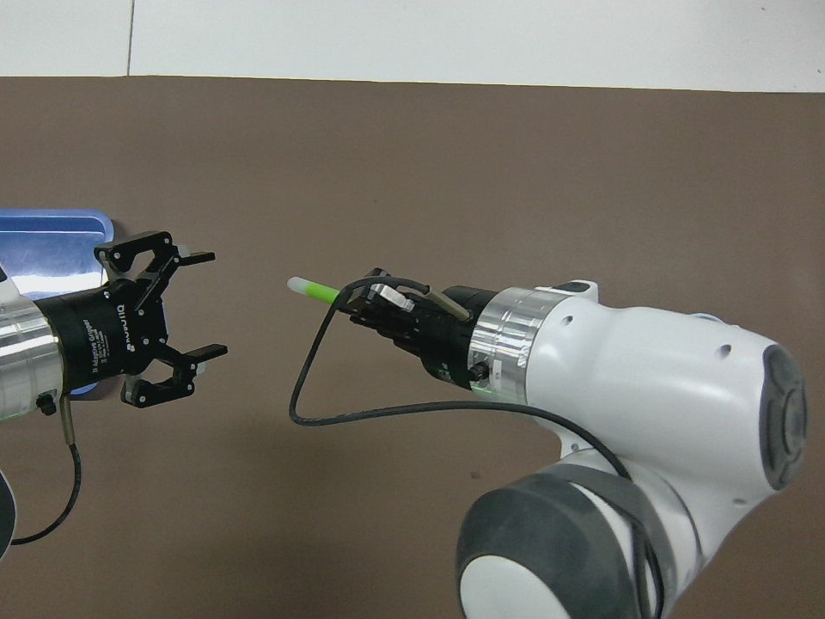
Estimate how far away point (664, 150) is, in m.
0.926
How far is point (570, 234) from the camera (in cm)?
90.1
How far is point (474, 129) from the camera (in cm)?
92.8
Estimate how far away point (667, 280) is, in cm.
89.3
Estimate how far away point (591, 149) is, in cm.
92.7
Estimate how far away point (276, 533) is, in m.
0.828
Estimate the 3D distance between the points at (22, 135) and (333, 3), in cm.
53.6
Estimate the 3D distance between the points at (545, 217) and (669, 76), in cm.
31.1
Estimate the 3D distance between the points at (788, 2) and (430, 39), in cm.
59.4
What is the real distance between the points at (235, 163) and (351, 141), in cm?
18.6
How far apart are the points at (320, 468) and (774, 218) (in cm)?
78.6
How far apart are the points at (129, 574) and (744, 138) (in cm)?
113.0
